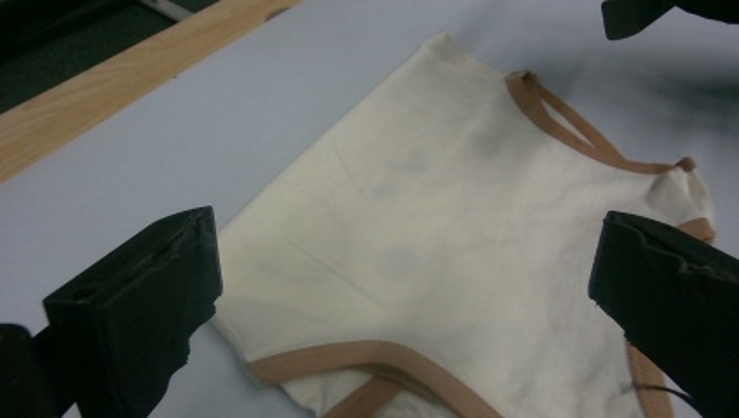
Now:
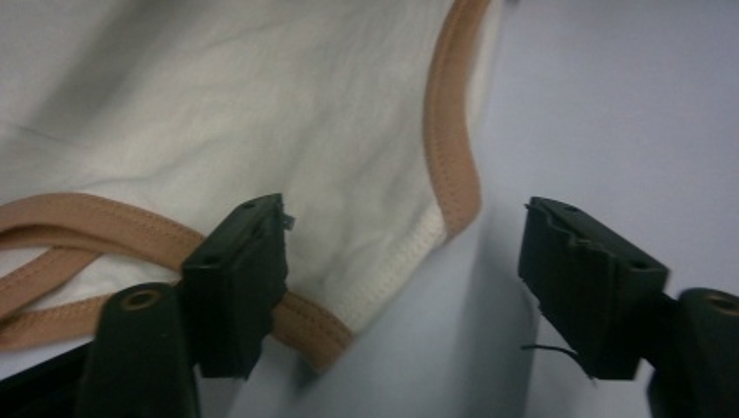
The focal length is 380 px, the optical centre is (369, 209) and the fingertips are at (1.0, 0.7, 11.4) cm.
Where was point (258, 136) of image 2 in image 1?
[511, 330]
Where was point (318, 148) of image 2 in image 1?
[552, 351]
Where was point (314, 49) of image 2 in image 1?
[543, 272]
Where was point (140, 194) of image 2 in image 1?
[430, 350]
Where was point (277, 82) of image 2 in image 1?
[520, 292]
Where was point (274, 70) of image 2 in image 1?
[516, 281]
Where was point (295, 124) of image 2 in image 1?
[535, 327]
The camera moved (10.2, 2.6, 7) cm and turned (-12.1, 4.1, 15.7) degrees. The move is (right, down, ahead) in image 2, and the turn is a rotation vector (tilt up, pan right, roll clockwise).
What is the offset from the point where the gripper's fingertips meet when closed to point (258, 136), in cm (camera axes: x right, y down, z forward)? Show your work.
Same point in image 1: (511, 330)
Lens distortion: small
Without the rotation = (511, 330) rotated by (12.1, -4.1, -15.7) degrees = (492, 209)
Disparity in x = 492 - 258 = 234 px
Pixels from centre = 492 - 369 = 123 px
Depth = (focal length * move right - pixels from centre * move ahead) / disparity = (380 * 10.2 - 123 * 7) / 234 = (3876 - 861) / 234 = 3015 / 234 = 12.9 cm
Right of the camera = (x - centre x) * depth / focal length = (258 - 369) * 12.9 / 380 = -3.8 cm
Down from the camera = (y - centre y) * depth / focal length = (136 - 209) * 12.9 / 380 = -2.5 cm
Offset = (right, down, depth) - fingertips = (-3.8, -2.5, 12.9) - (1.0, 0.7, 11.4) = (-4.8, -3.2, 1.5) cm
Would the fingertips close on that exact spot? no
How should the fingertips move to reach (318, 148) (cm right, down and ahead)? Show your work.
Same point in image 1: (552, 351)
Lens distortion: small
Without the rotation = (552, 351) rotated by (12.1, -4.1, -15.7) degrees = (532, 217)
Disparity in x = 532 - 318 = 214 px
Pixels from centre = 532 - 369 = 163 px
Depth = (focal length * move right - pixels from centre * move ahead) / disparity = (380 * 10.2 - 163 * 7) / 214 = (3876 - 1141) / 214 = 2735 / 214 = 12.8 cm
Right of the camera = (x - centre x) * depth / focal length = (318 - 369) * 12.8 / 380 = -1.7 cm
Down from the camera = (y - centre y) * depth / focal length = (148 - 209) * 12.8 / 380 = -2.1 cm
Offset = (right, down, depth) - fingertips = (-1.7, -2.1, 12.8) - (1.0, 0.7, 11.4) = (-2.7, -2.8, 1.4) cm
Would the fingertips close on that exact spot? no
